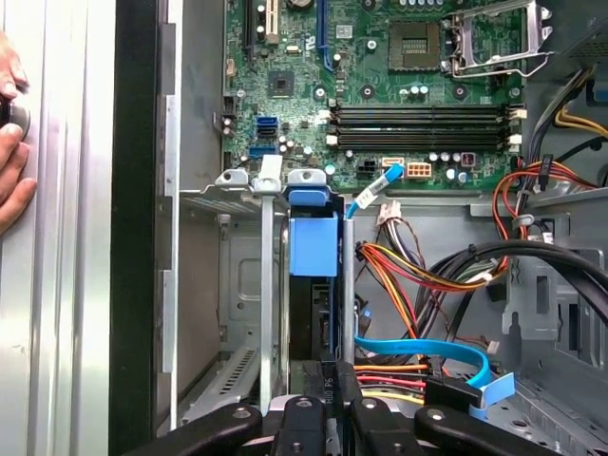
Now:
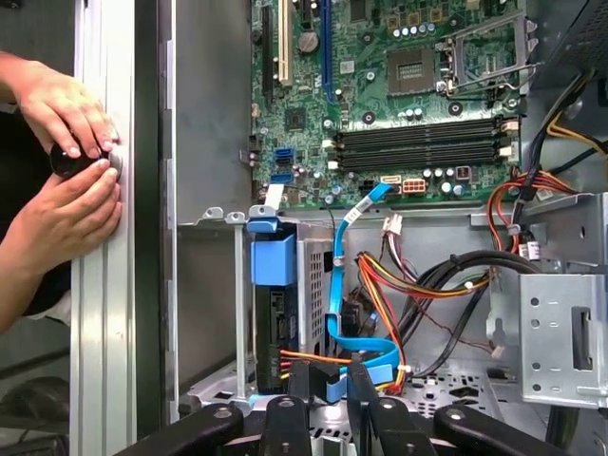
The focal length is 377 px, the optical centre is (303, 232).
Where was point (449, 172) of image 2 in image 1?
[456, 157]
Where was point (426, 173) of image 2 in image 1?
[432, 157]
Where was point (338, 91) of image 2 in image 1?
[337, 57]
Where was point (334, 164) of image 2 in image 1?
[334, 139]
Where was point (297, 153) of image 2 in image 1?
[282, 124]
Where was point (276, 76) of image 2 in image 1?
[262, 29]
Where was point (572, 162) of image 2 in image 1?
[563, 157]
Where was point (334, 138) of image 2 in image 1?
[332, 109]
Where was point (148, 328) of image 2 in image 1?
[133, 340]
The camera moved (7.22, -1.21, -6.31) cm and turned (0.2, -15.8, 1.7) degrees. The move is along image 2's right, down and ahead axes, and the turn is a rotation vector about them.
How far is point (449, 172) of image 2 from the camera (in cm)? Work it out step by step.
Same point in image 1: (456, 157)
Lens distortion: small
Corrected for the turn = (456, 157) rotated by (-0.2, 15.8, -1.7) degrees = (593, 139)
Parallax in x = 593 − 449 = 144 px
Pixels from centre = 593 − 303 = 290 px
Depth = (focal length × move right − pixels from centre × move ahead) ÷ parallax = (377 × 7.22 − 290 × (-6.31)) ÷ 144 = (2721.94 − (-1829.9)) ÷ 144 = 4551.84 ÷ 144 = 31.6 cm
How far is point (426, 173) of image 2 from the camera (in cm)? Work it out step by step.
Same point in image 1: (432, 157)
Lens distortion: small
Corrected for the turn = (432, 157) rotated by (-0.2, 15.8, -1.7) degrees = (561, 141)
Parallax in x = 561 − 426 = 135 px
Pixels from centre = 561 − 303 = 258 px
Depth = (focal length × move right − pixels from centre × move ahead) ÷ parallax = (377 × 7.22 − 258 × (-6.31)) ÷ 135 = (2721.94 − (-1627.98)) ÷ 135 = 4349.92 ÷ 135 = 32.2 cm
